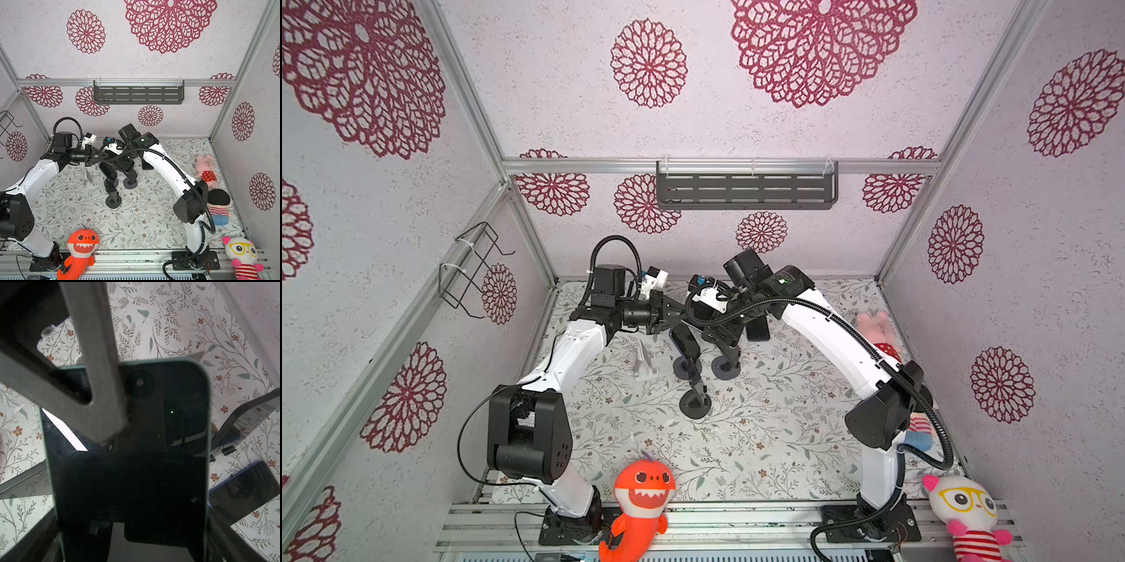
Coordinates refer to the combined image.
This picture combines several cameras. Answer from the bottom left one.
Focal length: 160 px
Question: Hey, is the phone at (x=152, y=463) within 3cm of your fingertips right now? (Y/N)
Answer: N

